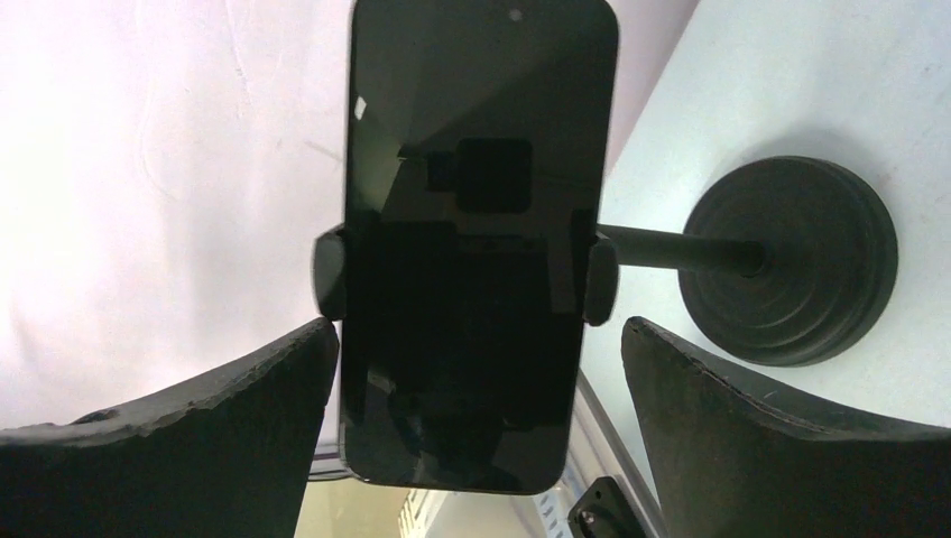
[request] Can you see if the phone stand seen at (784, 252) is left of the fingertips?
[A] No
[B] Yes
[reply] [A]
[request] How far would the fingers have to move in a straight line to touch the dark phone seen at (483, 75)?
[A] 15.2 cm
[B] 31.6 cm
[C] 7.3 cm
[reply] [C]
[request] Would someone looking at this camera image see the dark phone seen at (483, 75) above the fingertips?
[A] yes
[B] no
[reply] [A]
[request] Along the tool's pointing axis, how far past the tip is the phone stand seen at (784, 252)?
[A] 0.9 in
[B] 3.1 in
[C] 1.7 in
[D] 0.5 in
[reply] [B]
